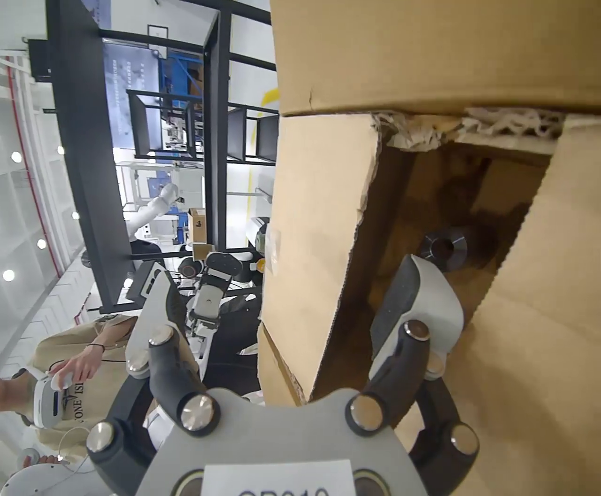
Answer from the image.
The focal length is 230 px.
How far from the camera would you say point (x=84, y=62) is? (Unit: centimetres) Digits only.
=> 48.6
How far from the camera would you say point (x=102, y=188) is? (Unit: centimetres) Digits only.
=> 60.8
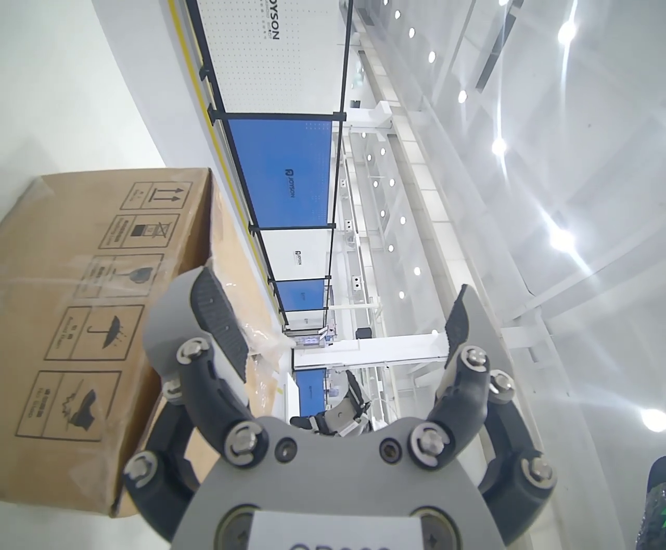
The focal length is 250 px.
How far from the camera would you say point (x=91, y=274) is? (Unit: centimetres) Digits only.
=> 15.3
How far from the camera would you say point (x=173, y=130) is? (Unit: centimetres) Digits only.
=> 153.1
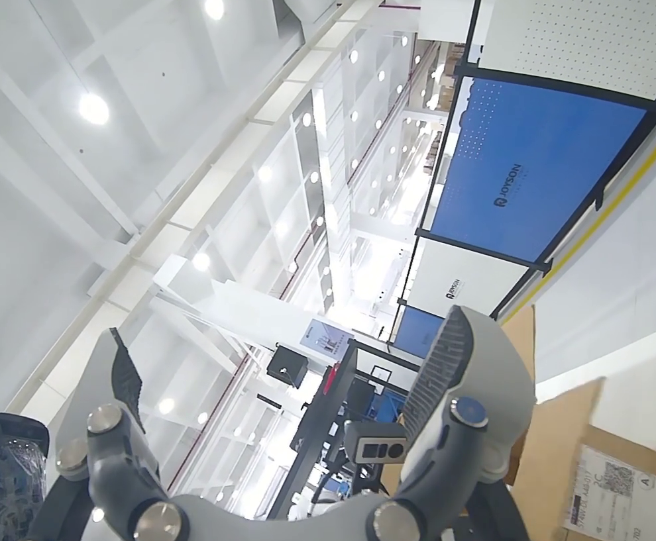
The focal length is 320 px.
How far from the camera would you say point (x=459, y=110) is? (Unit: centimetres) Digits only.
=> 229.9
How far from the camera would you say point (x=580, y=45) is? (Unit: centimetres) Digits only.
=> 175.5
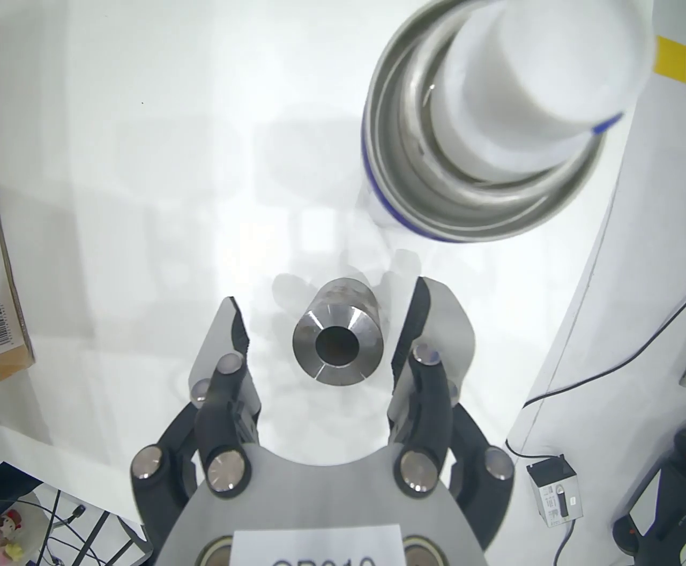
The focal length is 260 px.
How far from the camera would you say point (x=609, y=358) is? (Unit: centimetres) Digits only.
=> 70.1
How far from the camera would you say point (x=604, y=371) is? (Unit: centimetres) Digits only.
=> 71.2
